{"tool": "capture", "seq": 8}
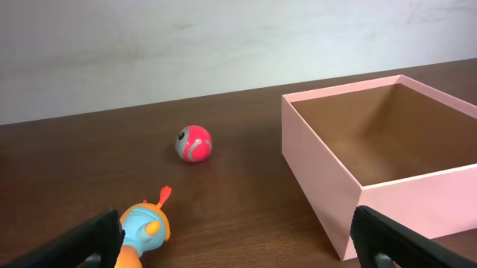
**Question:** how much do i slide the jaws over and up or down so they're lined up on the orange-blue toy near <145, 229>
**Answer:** Left: 95 mm / down: 123 mm

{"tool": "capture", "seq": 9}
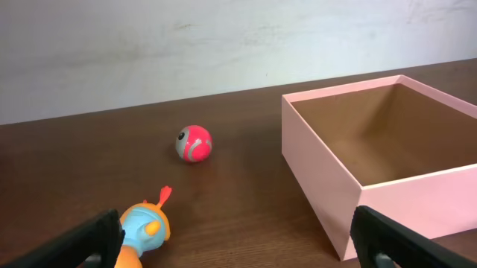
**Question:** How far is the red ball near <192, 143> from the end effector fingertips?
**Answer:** Approximately 290 mm

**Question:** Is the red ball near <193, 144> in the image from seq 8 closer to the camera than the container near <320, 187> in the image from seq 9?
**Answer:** No

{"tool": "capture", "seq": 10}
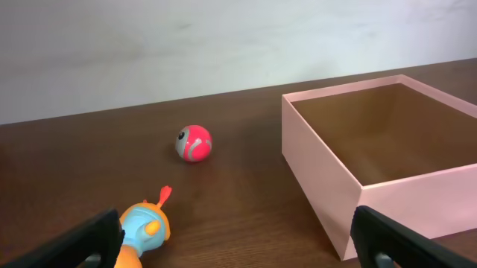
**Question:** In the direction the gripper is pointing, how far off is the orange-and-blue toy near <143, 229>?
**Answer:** Approximately 107 mm

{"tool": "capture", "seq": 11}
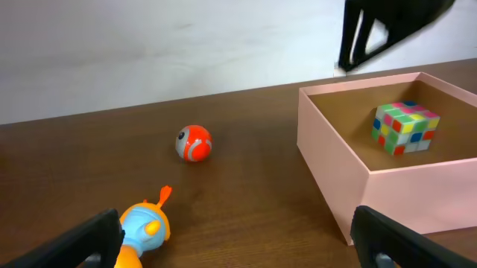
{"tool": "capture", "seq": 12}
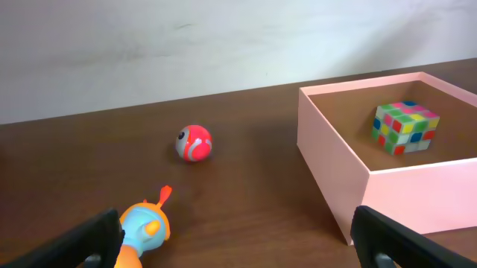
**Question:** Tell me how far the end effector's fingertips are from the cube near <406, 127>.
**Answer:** Approximately 334 mm

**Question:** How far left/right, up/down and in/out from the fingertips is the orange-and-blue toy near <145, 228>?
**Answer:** Left: 95 mm / down: 122 mm / forward: 108 mm

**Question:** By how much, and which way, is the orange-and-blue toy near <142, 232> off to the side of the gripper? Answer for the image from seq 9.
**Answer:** Left: 98 mm

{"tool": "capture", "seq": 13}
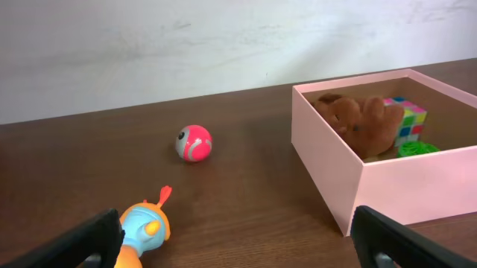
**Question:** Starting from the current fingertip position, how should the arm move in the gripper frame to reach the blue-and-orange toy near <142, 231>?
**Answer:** Left: 98 mm / down: 120 mm / forward: 102 mm

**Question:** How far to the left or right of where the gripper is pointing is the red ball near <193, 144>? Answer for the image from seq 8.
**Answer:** Left: 72 mm

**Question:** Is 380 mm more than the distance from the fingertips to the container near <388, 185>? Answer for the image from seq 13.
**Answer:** Yes

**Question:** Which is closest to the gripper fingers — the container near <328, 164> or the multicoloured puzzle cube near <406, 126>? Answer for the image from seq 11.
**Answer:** The container

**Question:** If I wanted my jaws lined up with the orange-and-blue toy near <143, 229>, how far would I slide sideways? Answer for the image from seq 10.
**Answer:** Left: 98 mm

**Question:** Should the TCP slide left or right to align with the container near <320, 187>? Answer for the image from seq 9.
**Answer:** Right

